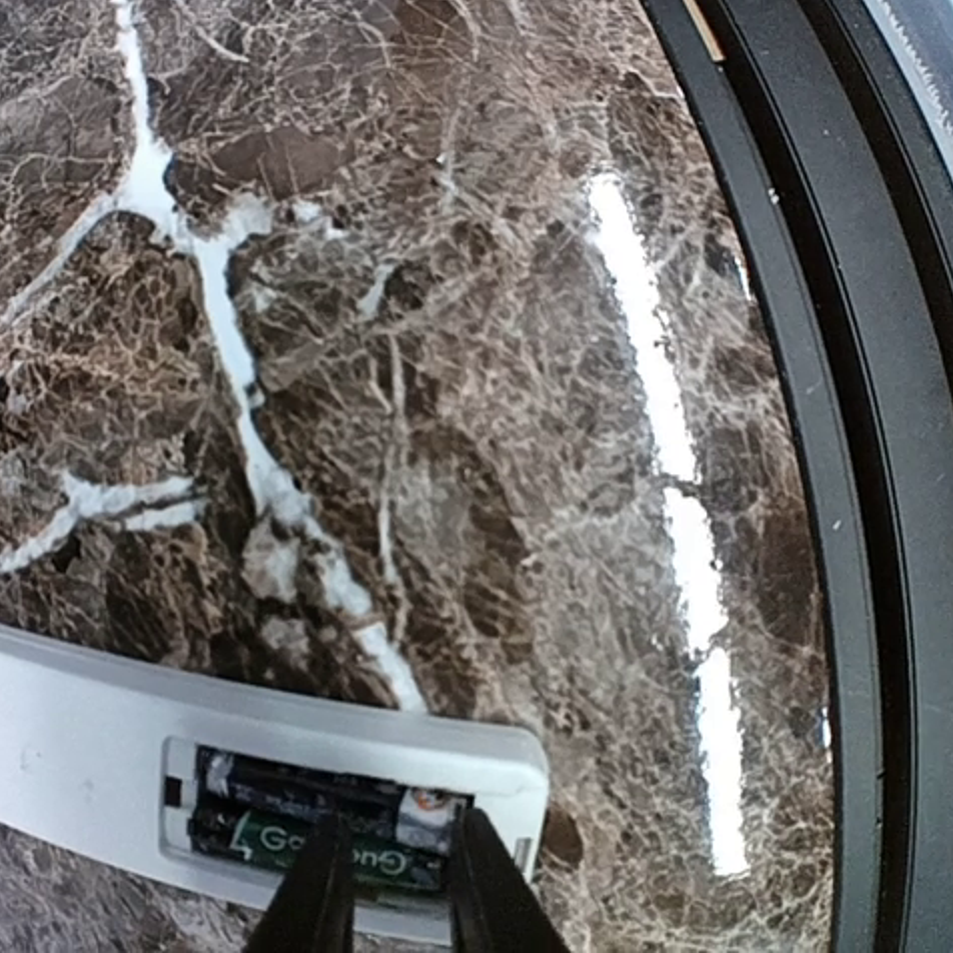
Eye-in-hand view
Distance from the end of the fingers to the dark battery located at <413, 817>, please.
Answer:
roughly 7 millimeters
